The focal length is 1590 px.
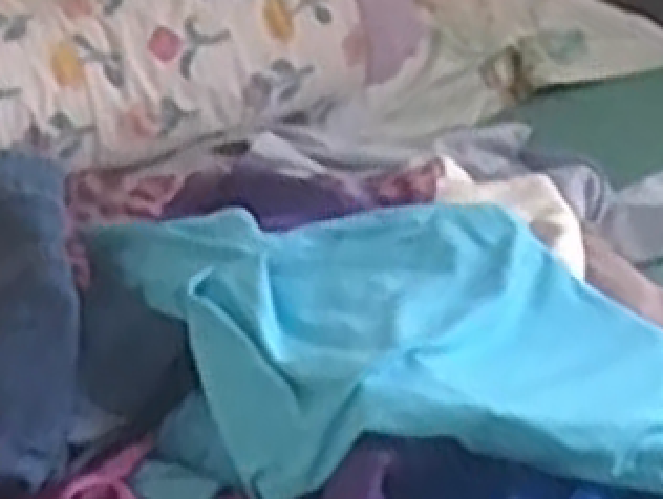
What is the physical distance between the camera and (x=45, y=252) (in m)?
0.88

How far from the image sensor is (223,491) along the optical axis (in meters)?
0.80

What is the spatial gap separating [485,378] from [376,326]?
7.1cm

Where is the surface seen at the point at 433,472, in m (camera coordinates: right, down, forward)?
(0.046, 0.102, 0.742)

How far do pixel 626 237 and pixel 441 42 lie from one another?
1.218ft

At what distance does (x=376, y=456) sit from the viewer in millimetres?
731

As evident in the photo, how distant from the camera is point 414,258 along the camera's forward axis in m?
0.86

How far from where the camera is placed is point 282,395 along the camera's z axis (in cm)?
77.3

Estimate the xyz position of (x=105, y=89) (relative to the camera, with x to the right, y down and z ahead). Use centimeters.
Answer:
(-16.7, -11.8, 116.7)

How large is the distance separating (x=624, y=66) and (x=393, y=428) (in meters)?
0.90

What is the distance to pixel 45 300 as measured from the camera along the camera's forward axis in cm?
86.2

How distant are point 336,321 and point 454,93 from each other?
0.69m

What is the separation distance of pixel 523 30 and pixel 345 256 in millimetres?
698

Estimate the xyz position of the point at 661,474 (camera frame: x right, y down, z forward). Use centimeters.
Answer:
(15.3, 10.4, 76.3)

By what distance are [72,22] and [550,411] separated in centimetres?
56.0

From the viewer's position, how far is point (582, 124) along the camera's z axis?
153.3cm

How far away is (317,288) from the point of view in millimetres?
846

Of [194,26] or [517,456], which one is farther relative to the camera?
[194,26]

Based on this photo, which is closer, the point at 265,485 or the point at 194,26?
the point at 265,485

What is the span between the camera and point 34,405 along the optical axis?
0.80 m
